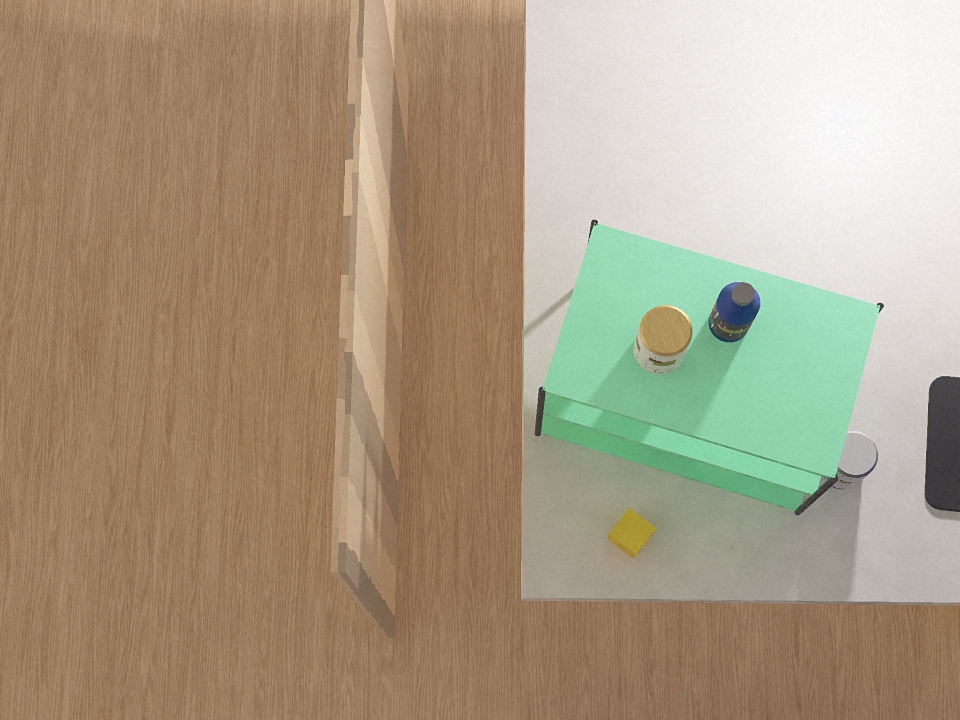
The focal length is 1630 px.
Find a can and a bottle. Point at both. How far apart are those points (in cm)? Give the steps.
Can: at (662, 339), depth ≈ 224.9 cm
Bottle: at (734, 311), depth ≈ 224.6 cm
Offset in the image plane ≈ 10.6 cm
Depth offset = 224.9 - 224.6 = 0.3 cm
Straight-line distance = √(offset in the image plane² + depth offset²) = √(10.6² + 0.3²) = 10.6 cm
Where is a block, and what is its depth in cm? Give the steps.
Position in the image: (631, 533)
Edges: (619, 548), (642, 518)
Apparent size = √((642 - 619)² + (548 - 518)²) = 38 px
Actual size ≈ 6.0 cm
Depth = focal length · actual size / apparent size = 1630 · 6.0 / 38 = 257.4 cm
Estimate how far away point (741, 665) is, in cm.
316.6
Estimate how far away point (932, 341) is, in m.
2.666
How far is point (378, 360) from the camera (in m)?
2.725
